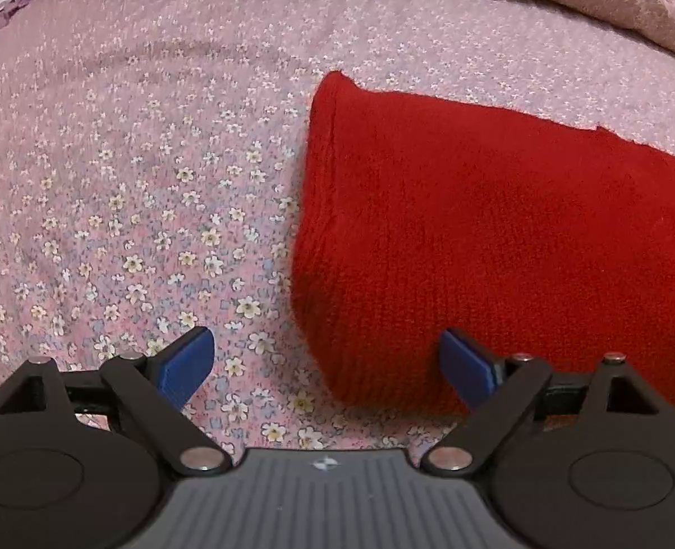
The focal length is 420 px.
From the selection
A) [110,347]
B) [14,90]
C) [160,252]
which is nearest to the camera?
[110,347]

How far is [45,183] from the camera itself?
0.781 feet

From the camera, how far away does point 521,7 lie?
47.9 centimetres

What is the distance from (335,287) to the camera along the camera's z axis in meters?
0.16

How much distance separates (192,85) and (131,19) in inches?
8.54

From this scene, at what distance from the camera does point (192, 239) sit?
22.1cm

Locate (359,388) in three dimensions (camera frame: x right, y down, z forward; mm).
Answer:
(9, 45, 162)

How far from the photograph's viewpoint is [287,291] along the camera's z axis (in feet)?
0.69

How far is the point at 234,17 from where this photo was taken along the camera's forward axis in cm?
39.5

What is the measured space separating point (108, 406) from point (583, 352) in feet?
0.56

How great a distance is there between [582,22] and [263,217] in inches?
23.80

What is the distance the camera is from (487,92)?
0.34m

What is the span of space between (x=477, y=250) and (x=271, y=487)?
15.0 cm

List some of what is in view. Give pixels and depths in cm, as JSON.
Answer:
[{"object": "flowered pink bedsheet", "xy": [115, 198], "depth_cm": 23.3}, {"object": "folded red knit garment", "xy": [513, 232], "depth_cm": 18.8}]

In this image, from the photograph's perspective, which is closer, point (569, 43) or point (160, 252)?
point (160, 252)

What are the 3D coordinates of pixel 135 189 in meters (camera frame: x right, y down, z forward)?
(-0.127, -0.052, 0.239)

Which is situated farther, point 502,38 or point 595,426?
point 502,38

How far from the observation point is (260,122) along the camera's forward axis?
28.2 cm
